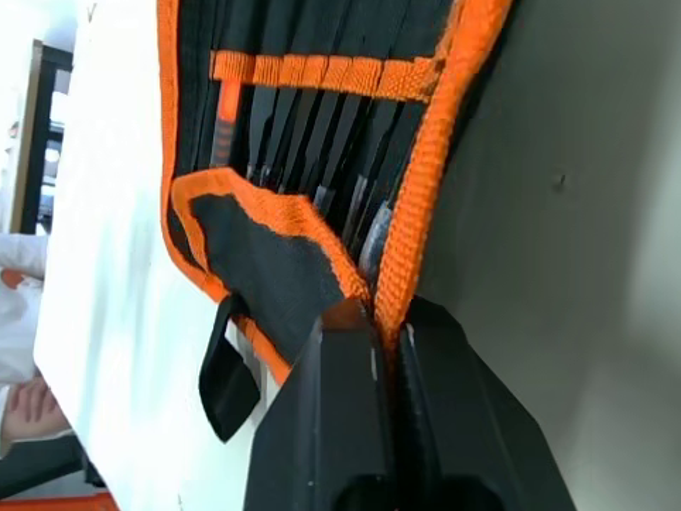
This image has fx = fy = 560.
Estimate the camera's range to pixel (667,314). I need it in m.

0.089 m.

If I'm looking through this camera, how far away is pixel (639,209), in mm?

94 mm.

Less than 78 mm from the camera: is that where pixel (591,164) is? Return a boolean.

False

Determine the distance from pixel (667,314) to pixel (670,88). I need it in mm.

36 mm.

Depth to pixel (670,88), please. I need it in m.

0.091 m.

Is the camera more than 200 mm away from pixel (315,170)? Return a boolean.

False

